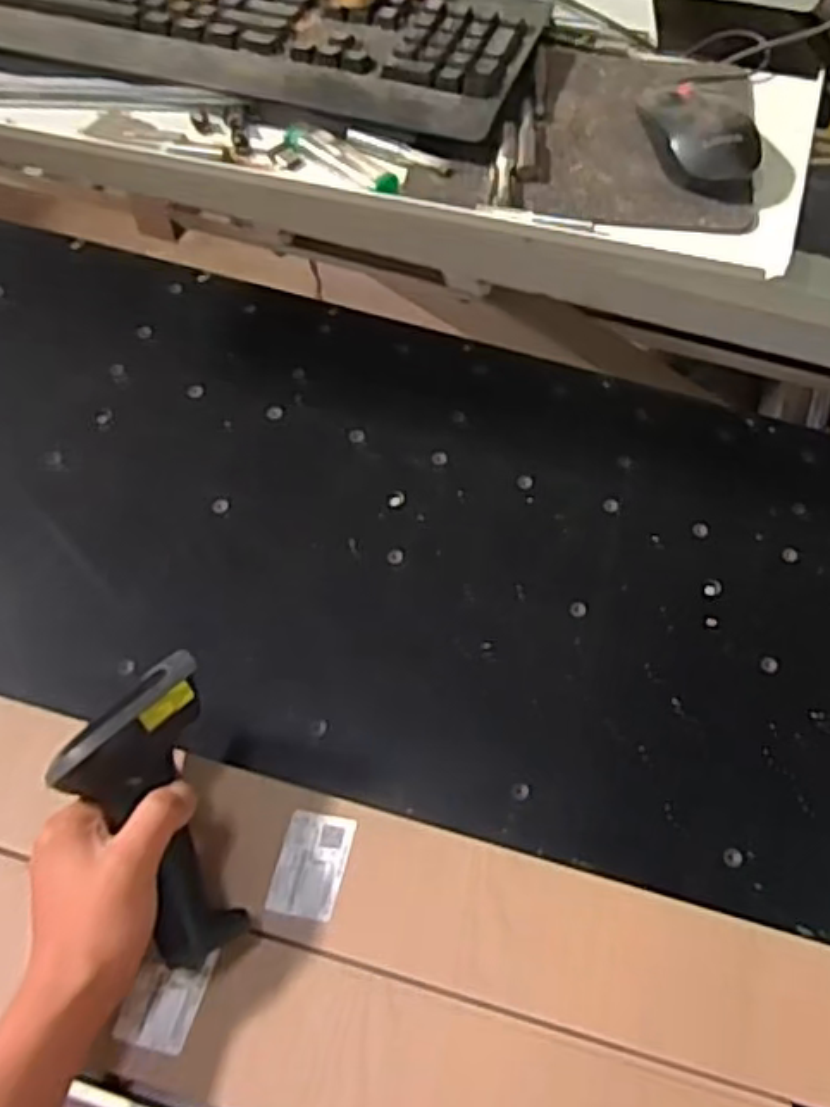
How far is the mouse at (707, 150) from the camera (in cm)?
63.1
